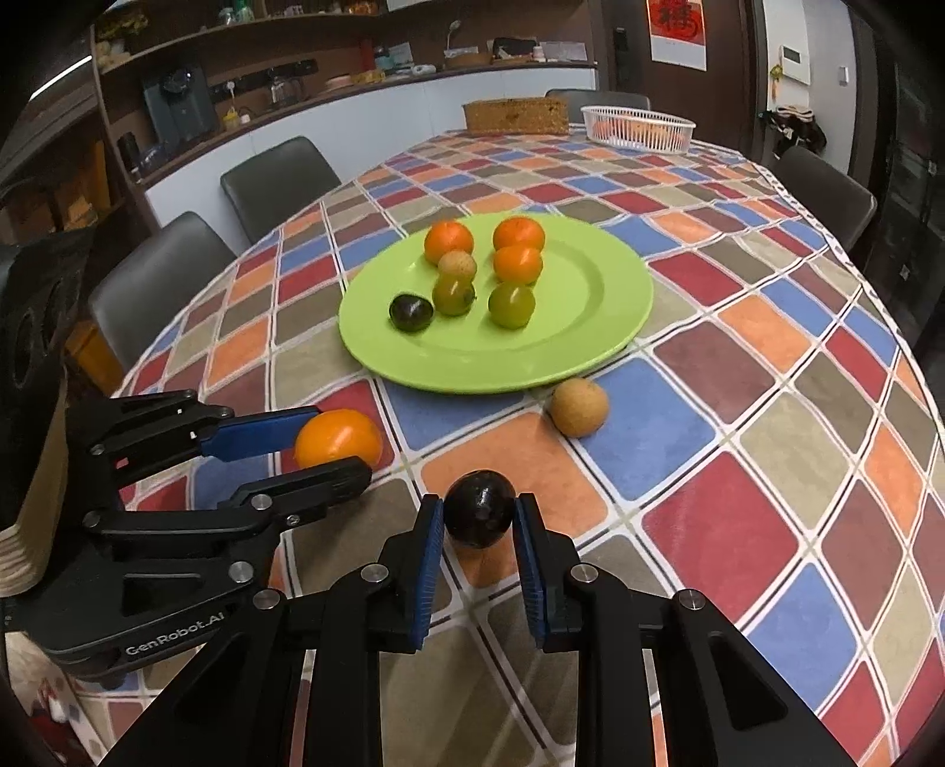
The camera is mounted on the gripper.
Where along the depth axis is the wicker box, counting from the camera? 25 inches.
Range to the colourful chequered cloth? 6 inches.
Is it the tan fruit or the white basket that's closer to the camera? The tan fruit.
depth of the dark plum 4 inches.
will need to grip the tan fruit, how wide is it 1 inch.
